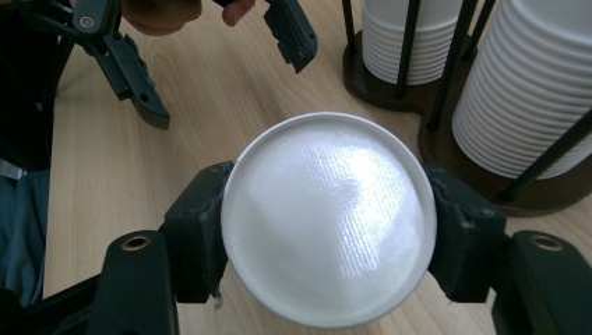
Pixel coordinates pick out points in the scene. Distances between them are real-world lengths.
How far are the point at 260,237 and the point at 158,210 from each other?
7.38 inches

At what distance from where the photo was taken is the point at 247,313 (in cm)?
18.6

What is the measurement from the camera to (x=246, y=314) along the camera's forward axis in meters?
0.186

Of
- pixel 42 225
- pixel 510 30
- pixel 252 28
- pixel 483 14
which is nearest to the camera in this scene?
pixel 510 30

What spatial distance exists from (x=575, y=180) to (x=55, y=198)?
15.14 inches

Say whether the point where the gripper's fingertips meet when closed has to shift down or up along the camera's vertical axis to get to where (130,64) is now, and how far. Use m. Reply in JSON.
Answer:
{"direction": "up", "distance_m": 0.054}

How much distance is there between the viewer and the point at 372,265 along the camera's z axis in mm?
75

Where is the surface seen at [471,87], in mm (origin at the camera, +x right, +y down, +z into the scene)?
(103, -47, 176)

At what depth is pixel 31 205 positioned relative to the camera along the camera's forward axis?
0.277 metres

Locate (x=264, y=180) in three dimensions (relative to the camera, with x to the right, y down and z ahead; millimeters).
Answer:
(-8, 4, 83)

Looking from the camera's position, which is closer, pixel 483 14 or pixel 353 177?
pixel 353 177

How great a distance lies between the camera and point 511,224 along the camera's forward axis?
0.182 metres

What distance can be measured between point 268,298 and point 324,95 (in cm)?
21.5

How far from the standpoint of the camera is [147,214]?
0.780ft

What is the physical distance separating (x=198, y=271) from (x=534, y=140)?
0.171 metres

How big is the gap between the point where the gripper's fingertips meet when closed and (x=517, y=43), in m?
0.108

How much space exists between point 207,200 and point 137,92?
0.091 m

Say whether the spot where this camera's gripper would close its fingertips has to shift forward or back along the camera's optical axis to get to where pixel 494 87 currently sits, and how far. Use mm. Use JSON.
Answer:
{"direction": "forward", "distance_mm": 41}

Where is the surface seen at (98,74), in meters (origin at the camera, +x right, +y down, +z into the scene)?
(-0.226, -0.106, 0.346)

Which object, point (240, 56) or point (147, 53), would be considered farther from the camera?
point (147, 53)

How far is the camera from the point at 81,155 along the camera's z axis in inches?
11.21

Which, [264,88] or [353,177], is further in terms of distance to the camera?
[264,88]

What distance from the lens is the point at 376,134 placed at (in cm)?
8.3

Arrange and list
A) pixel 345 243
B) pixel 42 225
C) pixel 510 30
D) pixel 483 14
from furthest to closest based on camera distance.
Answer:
pixel 42 225, pixel 483 14, pixel 510 30, pixel 345 243

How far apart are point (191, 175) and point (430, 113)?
0.191 m

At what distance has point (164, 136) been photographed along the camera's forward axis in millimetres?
277

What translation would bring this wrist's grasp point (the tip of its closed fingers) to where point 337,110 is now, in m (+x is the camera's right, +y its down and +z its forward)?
(0.026, -0.053, 0.140)
